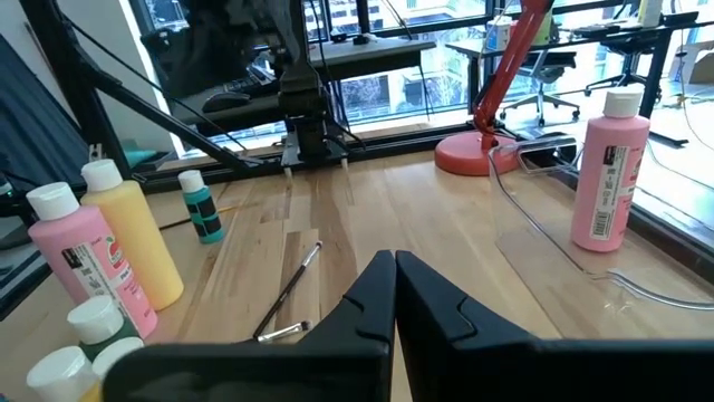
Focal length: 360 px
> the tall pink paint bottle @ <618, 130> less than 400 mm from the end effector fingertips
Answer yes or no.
yes
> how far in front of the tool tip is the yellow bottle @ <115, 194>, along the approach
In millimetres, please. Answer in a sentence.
Only counting the approach direction, the yellow bottle @ <115, 194> is forward of the fingertip plane by 219 mm.
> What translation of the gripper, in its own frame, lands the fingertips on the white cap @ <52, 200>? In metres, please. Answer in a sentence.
The hand-frame displacement from the fingertips to the white cap @ <52, 200> is 0.257 m to the left, 0.043 m down and 0.169 m forward.
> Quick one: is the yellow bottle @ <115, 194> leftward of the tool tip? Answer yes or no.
yes
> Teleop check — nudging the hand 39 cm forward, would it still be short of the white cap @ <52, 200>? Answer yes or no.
no
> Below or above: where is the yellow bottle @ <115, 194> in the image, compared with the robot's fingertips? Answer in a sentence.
In the image, the yellow bottle @ <115, 194> is above the robot's fingertips.
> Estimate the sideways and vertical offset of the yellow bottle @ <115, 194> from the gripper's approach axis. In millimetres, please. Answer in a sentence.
The alignment correction needed for the yellow bottle @ <115, 194> in the gripper's own frame is 242 mm to the left and 56 mm down.
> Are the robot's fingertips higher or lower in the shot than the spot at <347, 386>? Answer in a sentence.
In the shot, the robot's fingertips appear higher than the spot at <347, 386>.
